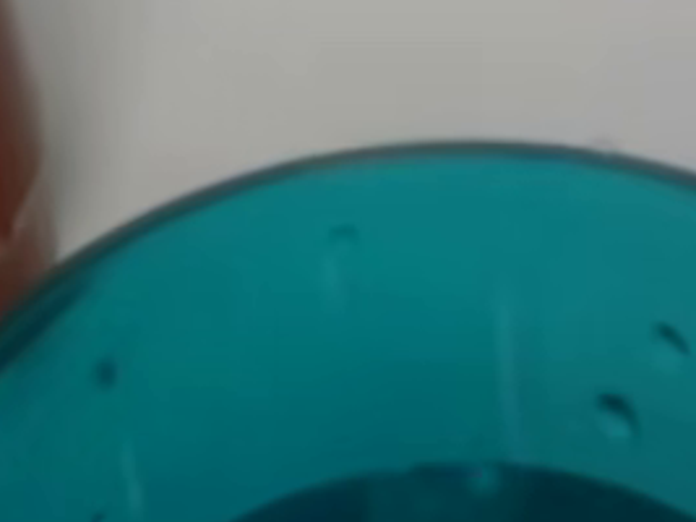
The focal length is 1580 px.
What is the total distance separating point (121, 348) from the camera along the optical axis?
0.115m

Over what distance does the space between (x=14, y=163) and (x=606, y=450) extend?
0.114 m

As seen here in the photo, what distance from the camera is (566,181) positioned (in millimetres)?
111

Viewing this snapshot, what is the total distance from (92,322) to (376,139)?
0.154 meters

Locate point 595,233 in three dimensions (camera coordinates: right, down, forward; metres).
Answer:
(0.018, -0.002, 0.114)

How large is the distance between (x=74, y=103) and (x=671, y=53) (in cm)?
10.3

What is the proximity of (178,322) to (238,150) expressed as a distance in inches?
5.80

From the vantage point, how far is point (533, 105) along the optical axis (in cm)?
26.5

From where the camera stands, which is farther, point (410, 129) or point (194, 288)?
point (410, 129)

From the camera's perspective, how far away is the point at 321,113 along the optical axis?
0.878 ft

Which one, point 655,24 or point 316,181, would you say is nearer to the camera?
point 316,181

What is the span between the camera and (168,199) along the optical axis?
0.836ft

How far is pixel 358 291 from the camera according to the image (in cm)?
12.0

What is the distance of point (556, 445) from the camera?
12.9 cm

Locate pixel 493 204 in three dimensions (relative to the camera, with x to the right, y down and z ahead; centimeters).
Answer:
(1.1, -0.4, 11.4)

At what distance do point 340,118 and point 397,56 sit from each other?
0.020 meters

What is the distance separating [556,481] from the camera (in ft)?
0.434

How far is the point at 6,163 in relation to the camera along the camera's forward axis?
21.4 centimetres

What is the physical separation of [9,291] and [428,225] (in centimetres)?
12.2

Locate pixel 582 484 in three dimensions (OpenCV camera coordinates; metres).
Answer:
(0.019, 0.018, 0.131)

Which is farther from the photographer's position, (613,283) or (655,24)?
(655,24)
